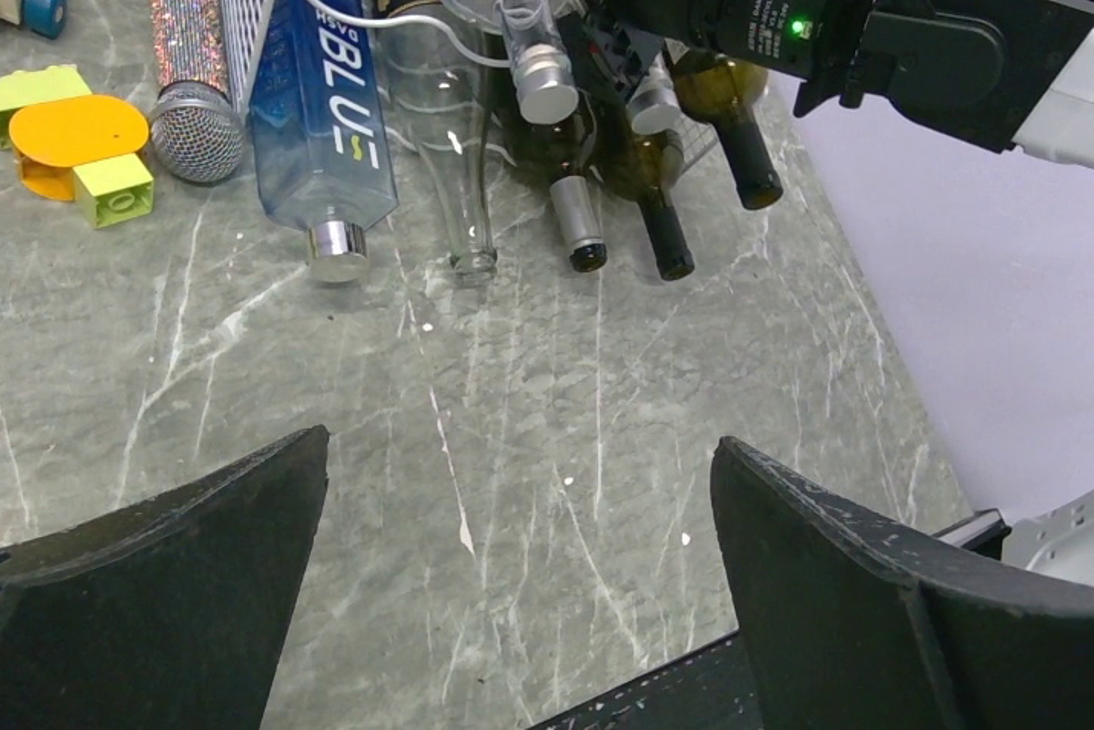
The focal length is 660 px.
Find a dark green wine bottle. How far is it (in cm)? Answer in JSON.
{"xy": [719, 83], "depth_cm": 47.5}
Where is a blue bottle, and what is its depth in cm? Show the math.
Position in the image: (328, 190)
Edge pixels: (254, 149), (383, 125)
Size in the image = sqrt((383 - 254)**2 + (149 - 125)**2) = 131 px
Physical size ~ 7.7 cm
Distance from the camera = focal length * physical size / size in the image = 660 * 7.7 / 131 = 38.8 cm
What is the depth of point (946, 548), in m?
0.088
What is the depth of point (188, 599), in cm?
8.9
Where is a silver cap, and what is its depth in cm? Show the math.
Position in the image: (337, 239)
Edge pixels: (336, 220), (339, 281)
Size in the image = sqrt((339 - 336)**2 + (281 - 220)**2) = 61 px
Physical size ~ 3.6 cm
Distance from the camera = focal length * physical size / size in the image = 660 * 3.6 / 61 = 39.0 cm
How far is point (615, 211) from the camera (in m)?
0.599
